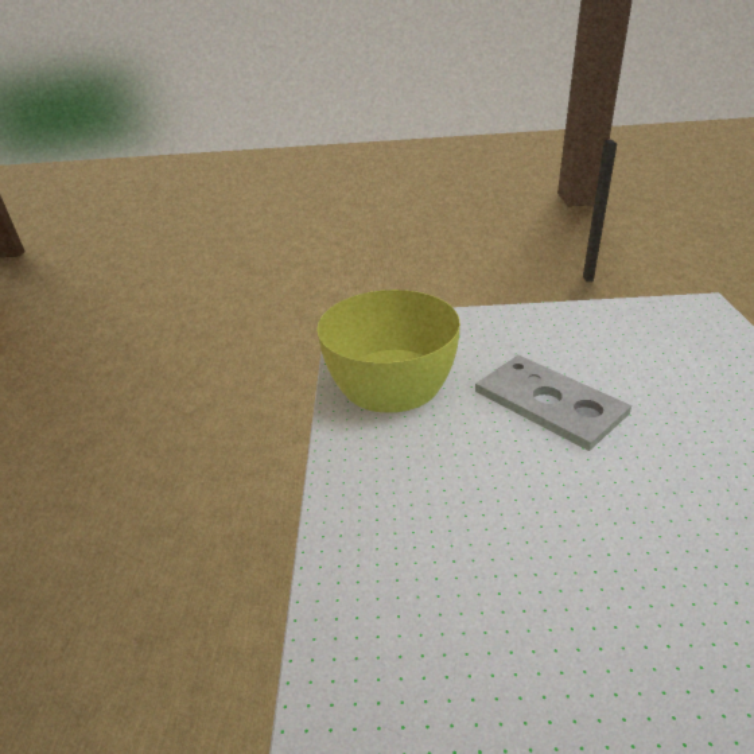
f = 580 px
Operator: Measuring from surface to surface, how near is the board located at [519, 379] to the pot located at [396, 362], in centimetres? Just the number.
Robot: 4.0
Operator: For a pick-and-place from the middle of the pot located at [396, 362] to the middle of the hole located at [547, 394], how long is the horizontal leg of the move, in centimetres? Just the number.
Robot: 22.1
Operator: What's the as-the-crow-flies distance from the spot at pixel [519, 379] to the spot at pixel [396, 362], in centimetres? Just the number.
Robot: 20.3
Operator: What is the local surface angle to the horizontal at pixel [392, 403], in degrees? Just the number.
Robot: 68
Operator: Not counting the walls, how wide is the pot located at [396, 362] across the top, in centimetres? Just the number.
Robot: 19.3
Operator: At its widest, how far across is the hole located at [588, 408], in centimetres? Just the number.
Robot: 3.7
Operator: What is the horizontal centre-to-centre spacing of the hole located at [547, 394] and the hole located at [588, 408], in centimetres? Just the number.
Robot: 5.6
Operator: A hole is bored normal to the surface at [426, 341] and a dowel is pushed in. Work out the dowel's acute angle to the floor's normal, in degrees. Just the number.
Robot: 69
